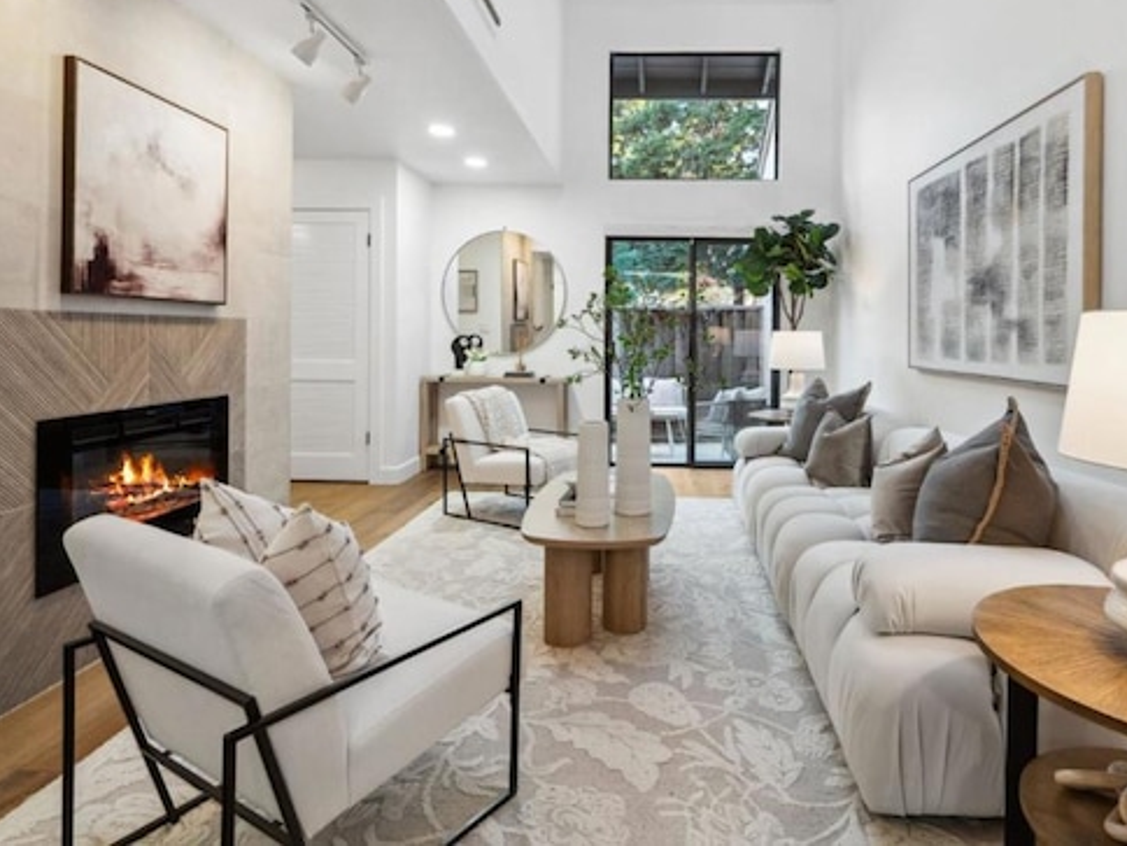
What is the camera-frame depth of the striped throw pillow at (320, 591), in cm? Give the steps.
Opposite edges: (287, 515), (374, 656)
True size across the view: about 34.7 cm
Size in the image = sqrt((374 - 287)^2 + (656 - 515)^2) = 166 px
Focal length: about 680 px
Depth = focal length * true size / size in the image = 680 * 34.7 / 166 = 142.1 cm
